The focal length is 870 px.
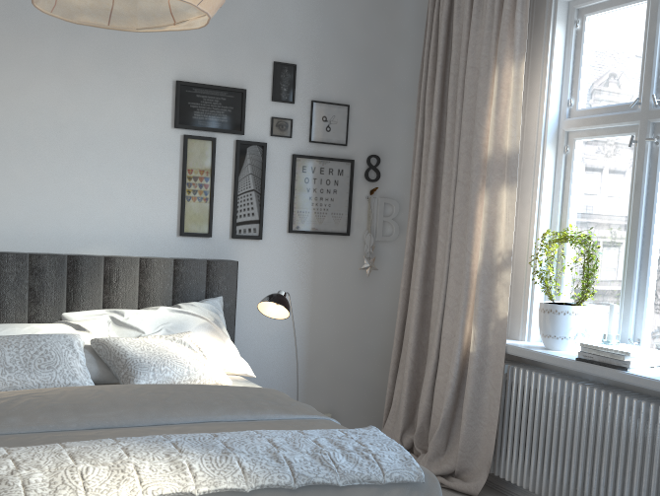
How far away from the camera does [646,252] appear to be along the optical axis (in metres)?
3.68

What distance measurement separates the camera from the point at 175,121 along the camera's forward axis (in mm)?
4371

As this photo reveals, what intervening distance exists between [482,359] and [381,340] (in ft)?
3.19

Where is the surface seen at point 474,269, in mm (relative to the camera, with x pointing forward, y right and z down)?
(4161, 686, 104)

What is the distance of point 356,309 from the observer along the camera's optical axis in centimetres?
489

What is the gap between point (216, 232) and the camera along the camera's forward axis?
14.8 ft

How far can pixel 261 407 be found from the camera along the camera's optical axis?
124 inches

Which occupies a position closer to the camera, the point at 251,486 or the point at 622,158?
the point at 251,486

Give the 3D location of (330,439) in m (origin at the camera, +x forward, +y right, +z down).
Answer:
(2.65, 0.00, 0.59)

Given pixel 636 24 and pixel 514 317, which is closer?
pixel 636 24

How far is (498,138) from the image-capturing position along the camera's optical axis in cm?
408

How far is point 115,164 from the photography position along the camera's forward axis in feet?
14.0

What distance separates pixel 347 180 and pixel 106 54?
1410 millimetres

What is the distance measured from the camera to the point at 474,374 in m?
4.11

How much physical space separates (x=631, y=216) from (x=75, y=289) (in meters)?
2.50

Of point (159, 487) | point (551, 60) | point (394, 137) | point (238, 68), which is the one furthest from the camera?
point (394, 137)

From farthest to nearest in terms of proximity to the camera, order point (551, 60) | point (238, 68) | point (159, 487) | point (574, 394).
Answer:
1. point (238, 68)
2. point (551, 60)
3. point (574, 394)
4. point (159, 487)

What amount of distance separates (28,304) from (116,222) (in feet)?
1.96

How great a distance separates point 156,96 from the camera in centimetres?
434

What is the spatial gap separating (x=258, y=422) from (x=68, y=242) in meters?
1.64

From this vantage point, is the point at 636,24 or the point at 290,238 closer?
the point at 636,24

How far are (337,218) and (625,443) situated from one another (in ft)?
6.63

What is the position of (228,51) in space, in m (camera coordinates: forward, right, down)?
(4.49, -0.52, -0.99)
